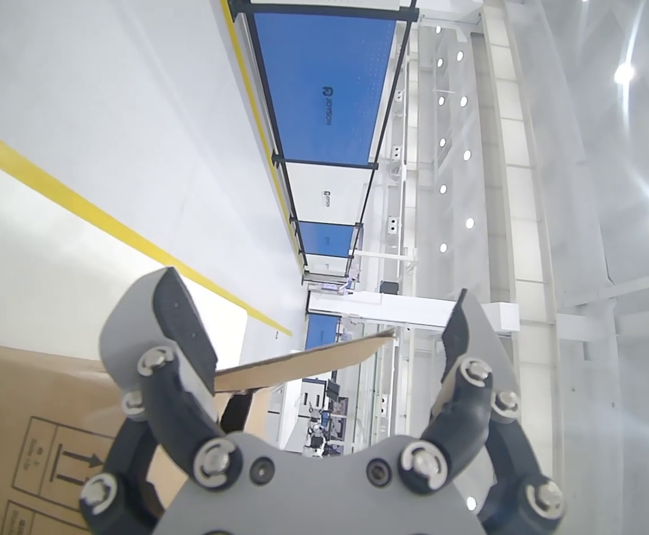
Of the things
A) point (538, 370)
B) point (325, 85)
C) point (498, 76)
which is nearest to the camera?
point (325, 85)

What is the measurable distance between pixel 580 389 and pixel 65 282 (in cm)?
551.2

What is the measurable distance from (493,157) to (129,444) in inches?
257.25

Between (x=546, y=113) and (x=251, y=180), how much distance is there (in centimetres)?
519.7

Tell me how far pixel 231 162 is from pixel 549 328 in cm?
504.0

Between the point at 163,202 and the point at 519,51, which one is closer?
the point at 163,202

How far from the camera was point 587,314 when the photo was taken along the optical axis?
149.24 inches

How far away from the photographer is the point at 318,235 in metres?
4.759

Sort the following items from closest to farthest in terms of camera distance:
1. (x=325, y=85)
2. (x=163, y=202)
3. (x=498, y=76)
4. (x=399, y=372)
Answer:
(x=163, y=202), (x=325, y=85), (x=498, y=76), (x=399, y=372)

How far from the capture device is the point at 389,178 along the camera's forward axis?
6.455 m

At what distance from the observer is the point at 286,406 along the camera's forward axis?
1.710 metres

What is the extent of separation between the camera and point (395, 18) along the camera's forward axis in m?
1.653

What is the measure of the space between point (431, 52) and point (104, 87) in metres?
7.987

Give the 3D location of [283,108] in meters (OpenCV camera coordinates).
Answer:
(-0.357, -1.388, 2.420)

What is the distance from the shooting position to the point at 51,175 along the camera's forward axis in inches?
30.49

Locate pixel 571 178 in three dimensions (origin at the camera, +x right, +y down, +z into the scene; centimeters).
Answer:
(375.7, -136.2, 410.9)

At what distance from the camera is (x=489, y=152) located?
5.382 m

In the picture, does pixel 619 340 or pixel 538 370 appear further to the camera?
pixel 538 370

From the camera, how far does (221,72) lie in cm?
173.8

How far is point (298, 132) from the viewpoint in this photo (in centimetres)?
266.5

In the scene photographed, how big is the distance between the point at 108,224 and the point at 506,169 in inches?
221.87

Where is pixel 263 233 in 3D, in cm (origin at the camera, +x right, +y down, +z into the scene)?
(-67.2, -38.6, 309.6)

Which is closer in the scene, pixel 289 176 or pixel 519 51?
pixel 289 176
